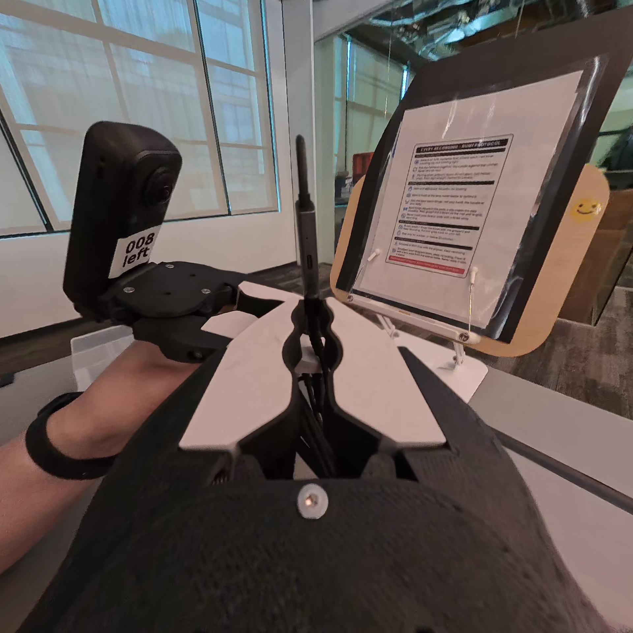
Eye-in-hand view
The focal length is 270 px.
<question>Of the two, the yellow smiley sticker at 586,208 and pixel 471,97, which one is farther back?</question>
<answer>It's pixel 471,97.</answer>
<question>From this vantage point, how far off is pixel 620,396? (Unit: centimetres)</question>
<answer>Estimated at 140.0 centimetres.</answer>
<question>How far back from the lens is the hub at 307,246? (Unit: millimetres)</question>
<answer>130 millimetres.</answer>
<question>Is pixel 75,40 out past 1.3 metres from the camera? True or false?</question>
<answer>true</answer>
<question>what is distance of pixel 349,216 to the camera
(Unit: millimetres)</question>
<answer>It's 494 millimetres away.</answer>
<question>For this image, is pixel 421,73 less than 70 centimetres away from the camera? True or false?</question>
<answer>true</answer>
